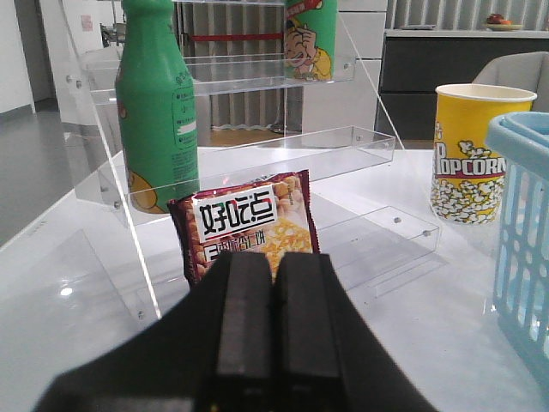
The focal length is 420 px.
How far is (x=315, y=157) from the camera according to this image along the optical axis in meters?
0.471

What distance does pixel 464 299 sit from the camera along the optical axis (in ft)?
1.417

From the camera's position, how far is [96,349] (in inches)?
14.27

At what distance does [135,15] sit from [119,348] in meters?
0.318

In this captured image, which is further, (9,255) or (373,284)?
(9,255)

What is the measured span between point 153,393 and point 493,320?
0.423m

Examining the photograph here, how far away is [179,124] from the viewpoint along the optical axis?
361 millimetres

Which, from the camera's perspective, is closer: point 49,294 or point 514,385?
point 514,385

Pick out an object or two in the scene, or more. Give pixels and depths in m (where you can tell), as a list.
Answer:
- clear acrylic shelf (258, 154)
- maroon cracker packet (250, 225): 0.372 m
- yellow popcorn cup (471, 150): 0.545 m
- green bottle (156, 112): 0.349 m
- basket (523, 215): 0.335 m

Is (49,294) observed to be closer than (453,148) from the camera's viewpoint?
Yes

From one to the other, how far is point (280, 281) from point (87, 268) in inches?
17.42

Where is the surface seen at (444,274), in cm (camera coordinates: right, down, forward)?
(19.0, 9.8, 47.5)

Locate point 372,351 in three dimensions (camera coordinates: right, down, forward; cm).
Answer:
(1.8, 3.0, 7.7)

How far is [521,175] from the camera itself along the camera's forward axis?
330 mm

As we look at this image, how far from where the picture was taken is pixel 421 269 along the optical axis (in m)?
0.487

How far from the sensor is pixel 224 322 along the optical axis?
0.271 feet

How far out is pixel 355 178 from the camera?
2.513 ft

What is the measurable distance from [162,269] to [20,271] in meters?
0.156
